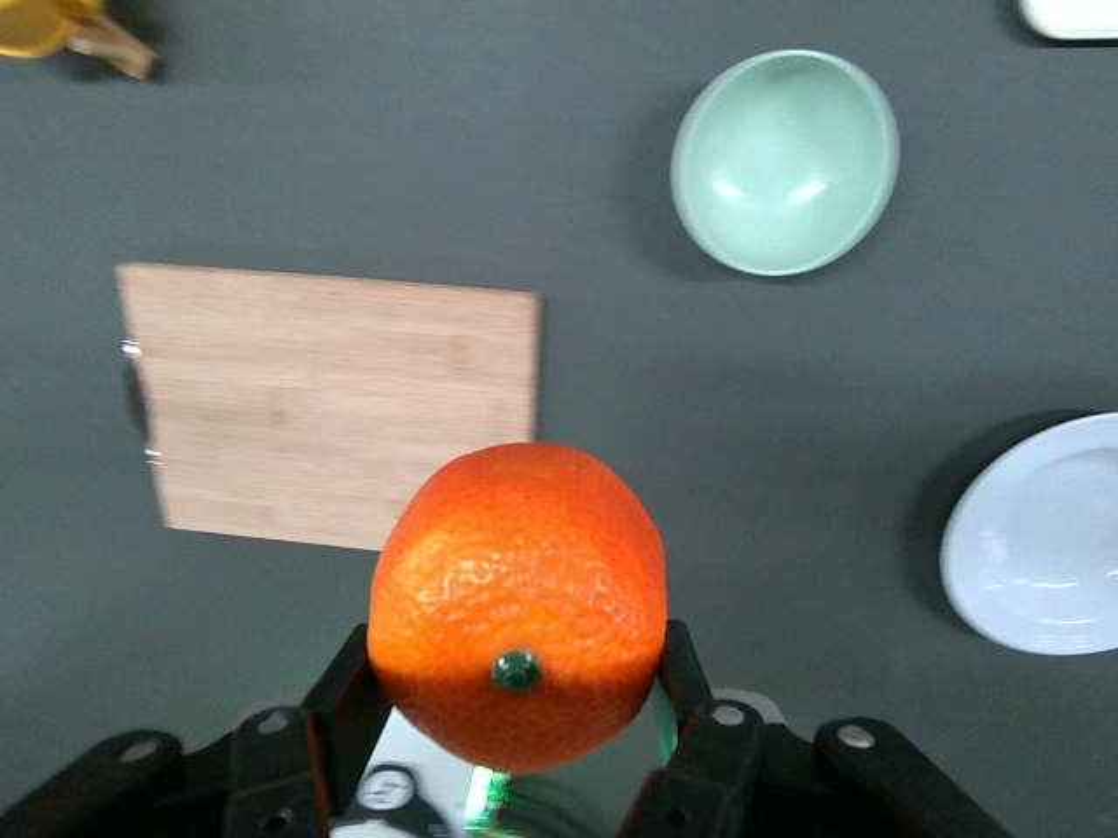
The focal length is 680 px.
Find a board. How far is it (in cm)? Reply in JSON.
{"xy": [332, 402], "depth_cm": 55.5}
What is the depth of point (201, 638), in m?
0.675
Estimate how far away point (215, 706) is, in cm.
70.8
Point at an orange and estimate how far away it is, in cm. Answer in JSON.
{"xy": [517, 603], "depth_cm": 12.5}
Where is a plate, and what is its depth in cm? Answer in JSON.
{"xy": [1038, 542], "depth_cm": 54.6}
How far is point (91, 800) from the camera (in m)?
0.093
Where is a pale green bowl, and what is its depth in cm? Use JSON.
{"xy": [788, 163], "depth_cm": 46.5}
